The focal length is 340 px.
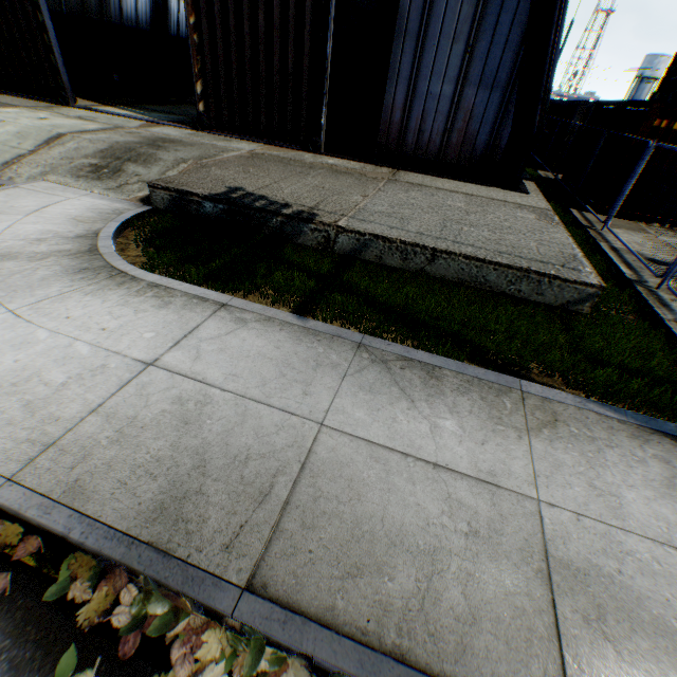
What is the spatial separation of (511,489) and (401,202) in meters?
6.39

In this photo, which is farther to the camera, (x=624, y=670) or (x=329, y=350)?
(x=329, y=350)

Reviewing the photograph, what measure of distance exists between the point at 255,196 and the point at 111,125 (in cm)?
824

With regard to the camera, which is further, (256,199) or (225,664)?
(256,199)

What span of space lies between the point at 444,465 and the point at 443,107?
10.4m

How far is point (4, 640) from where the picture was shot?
6.26 feet

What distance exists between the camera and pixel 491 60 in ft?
28.7

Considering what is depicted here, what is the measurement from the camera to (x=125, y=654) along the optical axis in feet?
6.25

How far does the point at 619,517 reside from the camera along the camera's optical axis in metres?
2.70

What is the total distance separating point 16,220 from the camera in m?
5.75

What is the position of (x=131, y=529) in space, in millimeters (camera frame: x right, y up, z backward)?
(-1371, -1266, -2244)

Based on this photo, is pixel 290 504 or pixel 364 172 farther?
pixel 364 172

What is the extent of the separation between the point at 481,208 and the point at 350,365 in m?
6.19

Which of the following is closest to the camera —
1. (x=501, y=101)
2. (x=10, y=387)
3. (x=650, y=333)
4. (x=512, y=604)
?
(x=512, y=604)

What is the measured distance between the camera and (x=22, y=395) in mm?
2982

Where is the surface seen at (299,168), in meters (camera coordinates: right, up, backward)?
(-1.04, 4.56, -9.09)

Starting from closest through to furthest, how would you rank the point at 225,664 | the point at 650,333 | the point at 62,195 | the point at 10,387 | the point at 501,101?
the point at 225,664
the point at 10,387
the point at 650,333
the point at 62,195
the point at 501,101

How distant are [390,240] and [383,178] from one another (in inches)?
177

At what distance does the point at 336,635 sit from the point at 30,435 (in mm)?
2718

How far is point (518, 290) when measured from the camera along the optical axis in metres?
5.55

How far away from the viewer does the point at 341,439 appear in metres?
2.99

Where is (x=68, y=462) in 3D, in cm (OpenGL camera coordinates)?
(-204, -94, -255)

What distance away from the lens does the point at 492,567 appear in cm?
231
